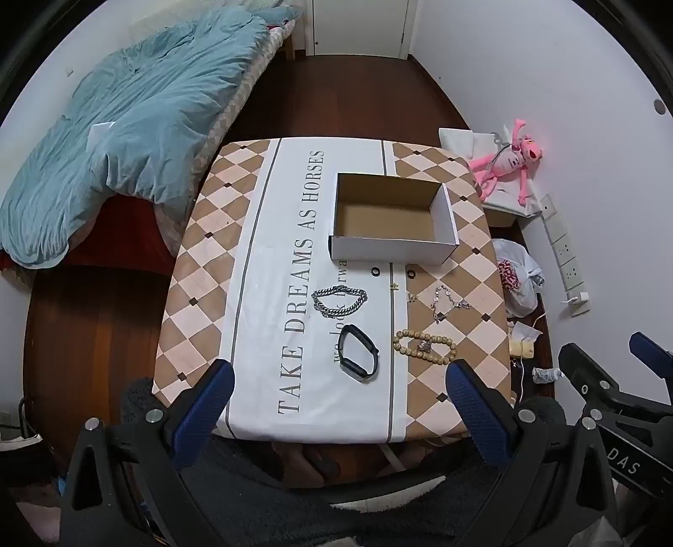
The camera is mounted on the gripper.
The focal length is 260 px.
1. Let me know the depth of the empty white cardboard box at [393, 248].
The empty white cardboard box at [393, 248] sits about 35.1 cm away.
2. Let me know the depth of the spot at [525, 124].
The spot at [525, 124] sits about 65.3 cm away.
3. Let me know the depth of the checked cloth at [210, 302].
The checked cloth at [210, 302] sits about 36.6 cm away.
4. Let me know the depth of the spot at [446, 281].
The spot at [446, 281] sits about 38.9 cm away.
